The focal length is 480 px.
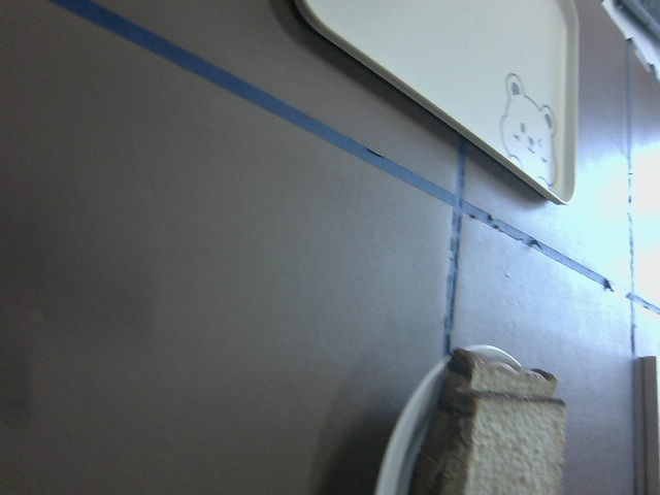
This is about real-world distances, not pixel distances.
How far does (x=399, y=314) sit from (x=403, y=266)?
1.28 inches

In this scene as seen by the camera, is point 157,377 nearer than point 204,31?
Yes

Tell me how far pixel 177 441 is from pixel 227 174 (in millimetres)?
129

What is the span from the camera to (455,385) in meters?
0.280

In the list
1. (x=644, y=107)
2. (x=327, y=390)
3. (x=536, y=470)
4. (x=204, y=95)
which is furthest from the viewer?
(x=644, y=107)

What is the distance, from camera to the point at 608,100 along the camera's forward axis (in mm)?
642

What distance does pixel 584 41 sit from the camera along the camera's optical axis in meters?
0.605

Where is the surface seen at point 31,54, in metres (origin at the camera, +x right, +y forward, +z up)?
(-0.120, 0.192, 0.079)

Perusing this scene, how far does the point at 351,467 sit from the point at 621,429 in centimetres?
42.9

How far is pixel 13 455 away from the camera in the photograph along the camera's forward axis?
0.173m

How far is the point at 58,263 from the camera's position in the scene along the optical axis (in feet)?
0.623

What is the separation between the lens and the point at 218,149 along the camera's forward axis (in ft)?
0.798

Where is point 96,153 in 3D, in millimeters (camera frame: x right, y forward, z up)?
(-100, 205, 41)

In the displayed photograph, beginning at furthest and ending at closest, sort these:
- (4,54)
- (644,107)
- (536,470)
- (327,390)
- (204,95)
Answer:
(644,107)
(536,470)
(327,390)
(204,95)
(4,54)

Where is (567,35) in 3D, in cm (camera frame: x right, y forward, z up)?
(27.7, 55.8, 25.1)

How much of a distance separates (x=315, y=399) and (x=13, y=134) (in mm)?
189

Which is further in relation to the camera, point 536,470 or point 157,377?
point 536,470

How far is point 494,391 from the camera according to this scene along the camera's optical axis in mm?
290

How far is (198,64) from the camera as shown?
241 mm

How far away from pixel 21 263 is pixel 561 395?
0.456 m

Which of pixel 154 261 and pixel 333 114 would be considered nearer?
pixel 154 261

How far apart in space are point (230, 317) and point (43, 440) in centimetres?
9.1

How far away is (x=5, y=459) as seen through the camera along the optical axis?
171mm
